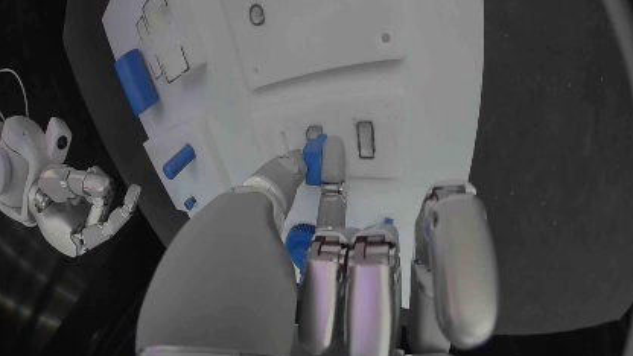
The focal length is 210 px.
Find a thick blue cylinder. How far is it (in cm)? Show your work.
Pixel: (184, 154)
Endpoints: (166, 175), (193, 148)
Size in the image = √((193 − 166)² + (175 − 148)²) = 38 px
Physical size ≈ 3.6 cm
Depth = focal length × physical size / size in the image = 210 × 3.6 / 38 = 19.9 cm
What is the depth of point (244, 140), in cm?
18.6
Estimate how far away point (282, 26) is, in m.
0.112
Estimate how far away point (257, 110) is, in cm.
15.7
